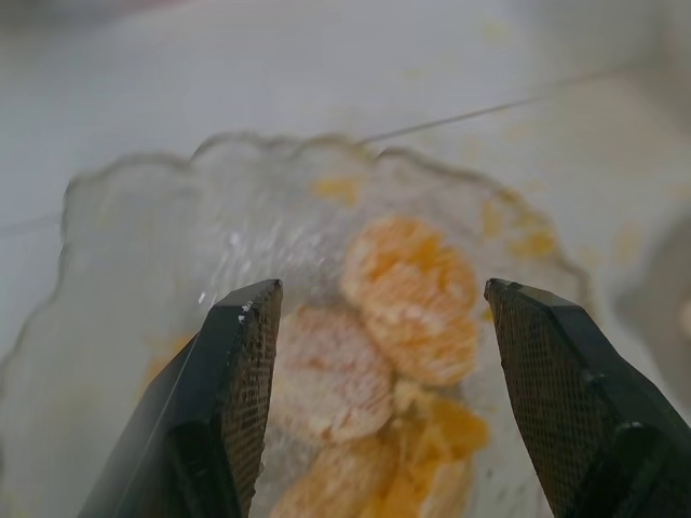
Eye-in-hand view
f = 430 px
Q: Depth estimate for point <538, 395>, please. Give it in centimetres.
A: 7.6 cm
Q: Which one is deeper in the image, point <466, 289> or point <592, 416>?
A: point <466, 289>
Q: Find the depth of point <346, 403>. Give it in centimetres.
A: 17.2 cm
Q: How far away does point <243, 250> sit from the point where this was shot (centimetres)?
A: 20.6 cm
Q: From this vantage point, how far off is point <632, 368> (centimetres)?
A: 6.4 cm
Q: How far away from the viewer does point <594, 261> sit (centimetres)?
A: 19.1 cm
Q: How much distance lies between point <466, 289> and point <538, 395>, point to point (centimetres)?
A: 10.0 cm
Q: How far is it from point <243, 250> over to point <346, 403> (centimetres)?
A: 8.6 cm
